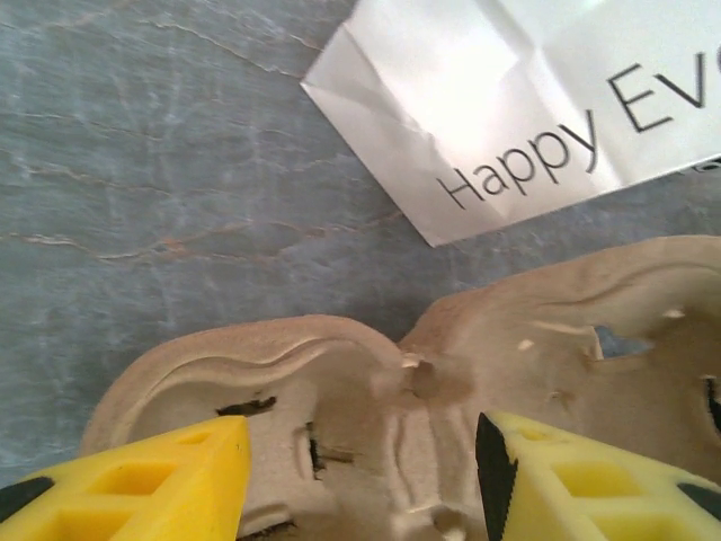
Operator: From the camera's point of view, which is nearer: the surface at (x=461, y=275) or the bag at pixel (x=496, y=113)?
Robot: The bag at pixel (x=496, y=113) is nearer the lens.
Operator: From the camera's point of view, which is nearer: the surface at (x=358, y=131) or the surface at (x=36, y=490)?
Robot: The surface at (x=36, y=490) is nearer the lens.
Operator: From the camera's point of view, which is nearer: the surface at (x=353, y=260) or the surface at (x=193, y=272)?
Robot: The surface at (x=193, y=272) is nearer the lens.
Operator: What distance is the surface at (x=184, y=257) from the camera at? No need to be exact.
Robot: It's 185 mm away.
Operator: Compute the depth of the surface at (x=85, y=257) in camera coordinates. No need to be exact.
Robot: I'd estimate 168 mm.
